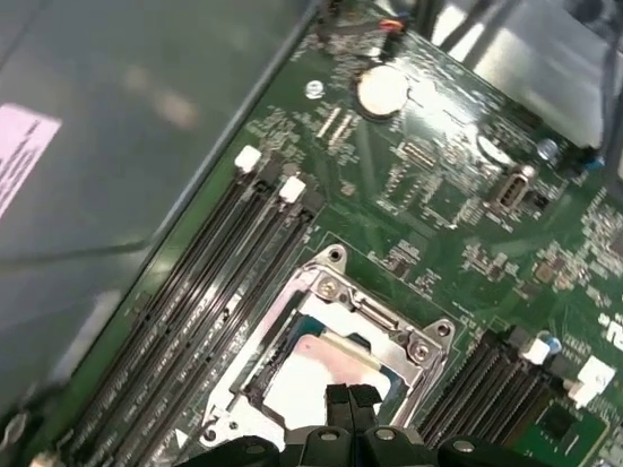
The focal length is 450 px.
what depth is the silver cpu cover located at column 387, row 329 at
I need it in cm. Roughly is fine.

I'd estimate 19 centimeters.

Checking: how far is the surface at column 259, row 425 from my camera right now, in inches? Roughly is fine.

Roughly 7 inches from the viewpoint.

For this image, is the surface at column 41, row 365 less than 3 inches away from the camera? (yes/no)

No.

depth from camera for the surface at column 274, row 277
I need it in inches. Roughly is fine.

Roughly 7 inches.

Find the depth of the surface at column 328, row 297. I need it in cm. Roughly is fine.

Roughly 18 centimeters from the viewpoint.

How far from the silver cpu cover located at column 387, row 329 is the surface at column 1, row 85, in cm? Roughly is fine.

It comes to 15 centimeters.

